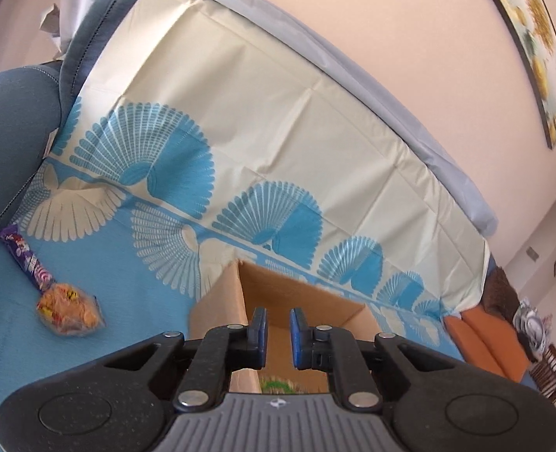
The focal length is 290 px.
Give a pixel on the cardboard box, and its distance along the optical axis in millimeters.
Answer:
(289, 295), 435 millimeters

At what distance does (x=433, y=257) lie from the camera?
94.8cm

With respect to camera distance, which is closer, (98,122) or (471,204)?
(98,122)

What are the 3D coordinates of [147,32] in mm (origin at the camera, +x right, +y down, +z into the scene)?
(-230, -346, 389)

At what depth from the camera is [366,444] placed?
0.140ft

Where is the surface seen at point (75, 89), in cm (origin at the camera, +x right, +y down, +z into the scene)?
(-36.0, -25.1, 38.0)

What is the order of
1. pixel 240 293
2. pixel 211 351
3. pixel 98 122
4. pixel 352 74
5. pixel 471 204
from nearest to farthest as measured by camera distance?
pixel 211 351 → pixel 240 293 → pixel 98 122 → pixel 352 74 → pixel 471 204

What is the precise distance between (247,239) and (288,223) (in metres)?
0.099

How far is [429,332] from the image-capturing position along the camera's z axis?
98.2 centimetres

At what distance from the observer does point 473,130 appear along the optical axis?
91.6 cm

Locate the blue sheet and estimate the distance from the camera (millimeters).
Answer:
(106, 264), 373 millimeters

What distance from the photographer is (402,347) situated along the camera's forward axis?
85 millimetres

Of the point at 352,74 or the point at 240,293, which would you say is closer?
the point at 240,293

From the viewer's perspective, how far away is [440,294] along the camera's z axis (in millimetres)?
1079

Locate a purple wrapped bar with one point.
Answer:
(26, 258)

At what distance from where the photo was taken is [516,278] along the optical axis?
2.323 m

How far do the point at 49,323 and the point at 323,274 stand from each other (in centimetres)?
63.4

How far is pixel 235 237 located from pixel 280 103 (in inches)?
11.32

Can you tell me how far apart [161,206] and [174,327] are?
224mm

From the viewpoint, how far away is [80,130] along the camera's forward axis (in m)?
0.378
